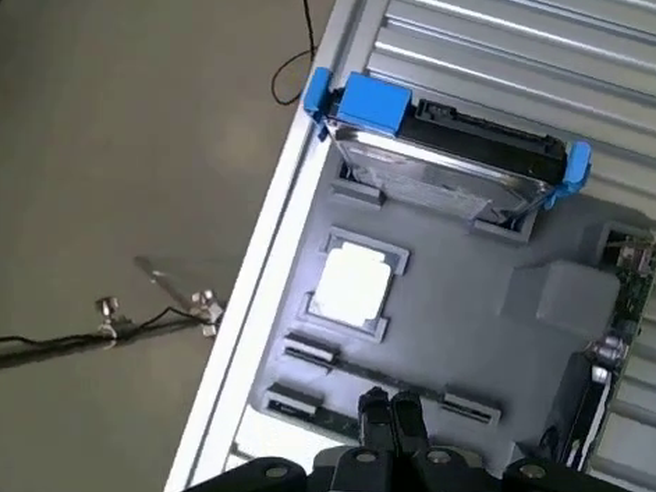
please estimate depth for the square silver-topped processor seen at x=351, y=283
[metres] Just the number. 0.355
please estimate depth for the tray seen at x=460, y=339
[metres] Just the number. 0.354
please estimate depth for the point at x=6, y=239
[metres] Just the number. 1.338
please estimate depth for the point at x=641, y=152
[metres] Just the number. 0.353
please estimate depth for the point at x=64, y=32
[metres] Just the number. 1.363
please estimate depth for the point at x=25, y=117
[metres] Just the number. 1.360
